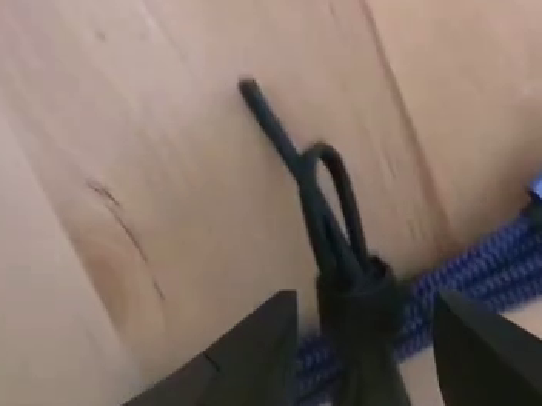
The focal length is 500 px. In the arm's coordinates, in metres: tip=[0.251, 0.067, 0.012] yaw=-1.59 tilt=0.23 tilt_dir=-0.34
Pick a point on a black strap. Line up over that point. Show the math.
Black strap: pixel (350, 291)
Going straight down, the gripper lands at: (365, 299)
Error right in the picture ≈ -0.004 m
Error up in the picture ≈ 0.002 m
Picture right, in the arm's axes = (cos(yaw), sin(yaw)) = (cos(-1.59), sin(-1.59)) = (-0.019, -1.000)
Picture up, in the arm's axes = (-sin(yaw), cos(yaw)) = (1.000, -0.019)
Move = error right * picture right + error up * picture up = -0.004 * (-0.019, -1.000) + 0.002 * (1.000, -0.019) = (0.002, 0.004) m
New position = tip + move = (0.251, 0.067) + (0.002, 0.004) = (0.253, 0.071) m
Length of the move = sqrt(0.002^2 + 0.004^2) = 0.004 m
Already lined up (within 0.02 m)? 0.004 < 0.02, so yes
